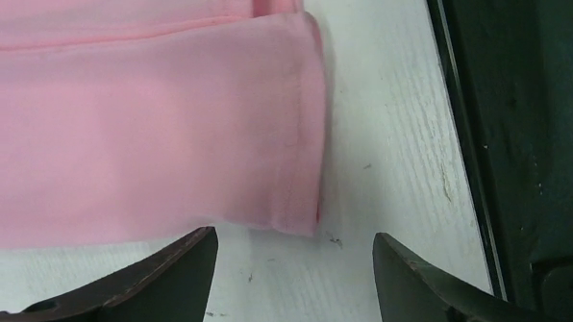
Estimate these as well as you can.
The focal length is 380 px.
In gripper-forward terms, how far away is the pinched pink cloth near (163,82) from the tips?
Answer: around 7.4 centimetres
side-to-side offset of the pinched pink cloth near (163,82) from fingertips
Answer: left 6.4 centimetres
